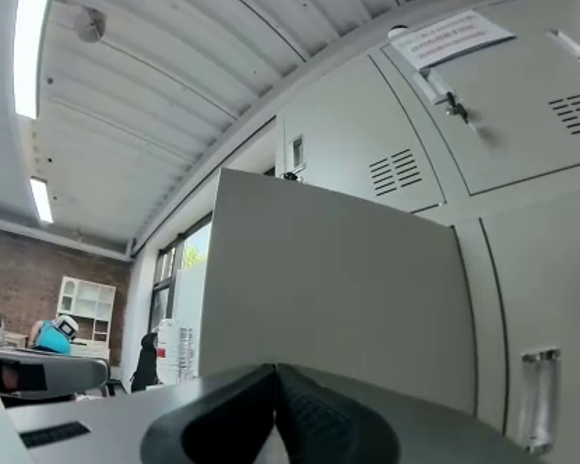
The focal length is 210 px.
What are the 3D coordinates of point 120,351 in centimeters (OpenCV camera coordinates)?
(-330.2, 225.6, 296.8)

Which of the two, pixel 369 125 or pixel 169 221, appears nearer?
pixel 369 125

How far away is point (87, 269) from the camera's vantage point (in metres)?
2.983

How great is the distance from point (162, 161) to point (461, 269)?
8.204 ft

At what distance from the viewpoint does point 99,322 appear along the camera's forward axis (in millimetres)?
2862

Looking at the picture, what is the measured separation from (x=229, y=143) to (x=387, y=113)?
160.5cm

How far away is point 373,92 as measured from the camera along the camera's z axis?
0.365 metres

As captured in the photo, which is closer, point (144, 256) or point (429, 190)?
point (429, 190)

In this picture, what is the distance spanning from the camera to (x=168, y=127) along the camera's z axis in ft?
5.419

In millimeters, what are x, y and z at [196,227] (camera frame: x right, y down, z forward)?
(-1260, -86, 2698)

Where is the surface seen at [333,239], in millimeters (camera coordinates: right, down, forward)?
(29, 5, 139)

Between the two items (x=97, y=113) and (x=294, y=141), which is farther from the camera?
(x=97, y=113)

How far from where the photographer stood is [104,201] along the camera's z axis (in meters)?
2.418

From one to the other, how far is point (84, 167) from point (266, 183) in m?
2.945

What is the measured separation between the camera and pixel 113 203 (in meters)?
2.480

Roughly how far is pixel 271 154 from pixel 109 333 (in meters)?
4.327

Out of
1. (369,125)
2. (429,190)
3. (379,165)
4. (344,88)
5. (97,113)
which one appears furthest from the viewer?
(97,113)

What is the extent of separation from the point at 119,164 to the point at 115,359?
3667 mm

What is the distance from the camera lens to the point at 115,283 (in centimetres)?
332.8

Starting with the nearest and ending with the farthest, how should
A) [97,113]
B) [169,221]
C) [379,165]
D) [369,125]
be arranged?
[379,165], [369,125], [97,113], [169,221]

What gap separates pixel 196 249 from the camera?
102.24 inches

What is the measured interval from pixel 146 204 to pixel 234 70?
2262mm

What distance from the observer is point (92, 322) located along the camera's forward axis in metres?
2.758
